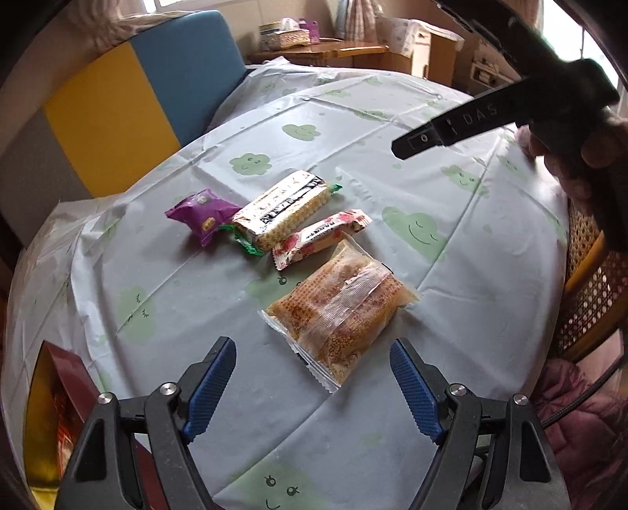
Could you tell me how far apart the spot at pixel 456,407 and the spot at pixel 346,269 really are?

They're about 11.2cm apart.

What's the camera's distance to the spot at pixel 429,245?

Maybe 18.7cm.

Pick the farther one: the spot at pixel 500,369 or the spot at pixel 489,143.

The spot at pixel 489,143, I'd say.

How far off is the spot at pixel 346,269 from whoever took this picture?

The camera is 15.9cm from the spot at pixel 346,269.

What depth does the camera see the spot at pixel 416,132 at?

Its depth is about 14.0cm.

